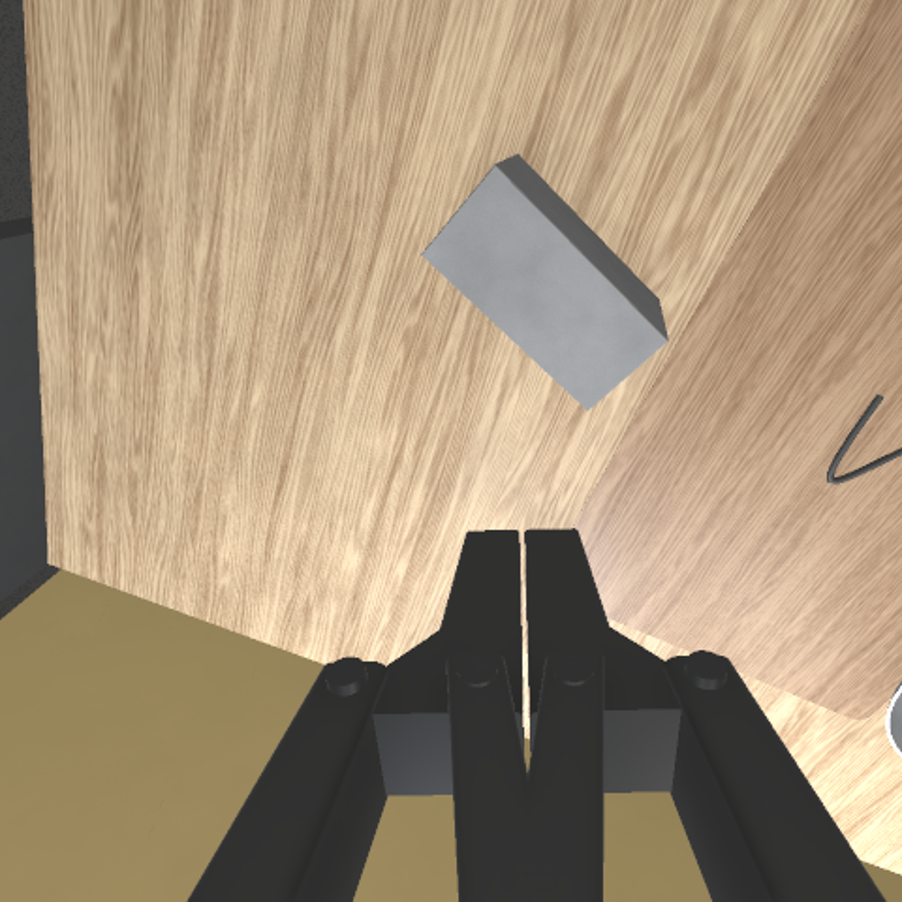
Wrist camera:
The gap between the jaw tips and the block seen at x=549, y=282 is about 265 millimeters.
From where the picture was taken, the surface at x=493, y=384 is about 477 millimeters away.
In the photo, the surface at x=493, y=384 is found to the left of the gripper.
